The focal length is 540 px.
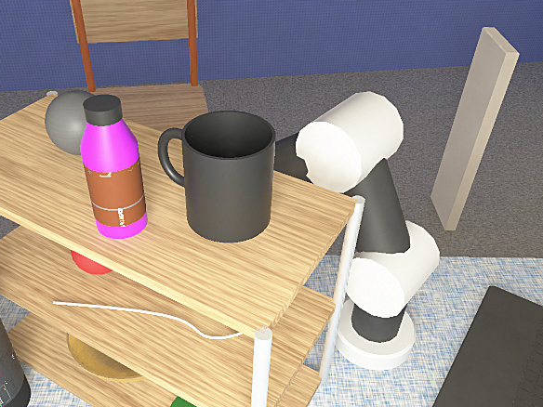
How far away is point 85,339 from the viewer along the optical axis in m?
0.59

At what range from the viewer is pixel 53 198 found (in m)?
0.54

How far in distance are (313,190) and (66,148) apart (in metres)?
0.27

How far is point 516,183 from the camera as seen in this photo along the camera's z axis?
96.10 inches

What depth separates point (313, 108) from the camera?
2.90 metres

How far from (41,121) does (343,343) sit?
508 millimetres

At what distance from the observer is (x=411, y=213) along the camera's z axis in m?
2.24

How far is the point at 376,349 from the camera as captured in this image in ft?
2.50

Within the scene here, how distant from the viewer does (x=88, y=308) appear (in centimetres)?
62.3

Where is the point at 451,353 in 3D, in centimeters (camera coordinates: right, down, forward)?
(26.9, 22.5, 80.8)

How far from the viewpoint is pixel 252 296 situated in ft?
1.46

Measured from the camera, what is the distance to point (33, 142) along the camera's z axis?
0.61 meters

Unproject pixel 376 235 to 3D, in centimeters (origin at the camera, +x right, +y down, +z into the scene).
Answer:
(13.0, 4.0, 67.6)

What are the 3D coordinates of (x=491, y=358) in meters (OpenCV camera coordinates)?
(0.320, 0.226, 0.791)
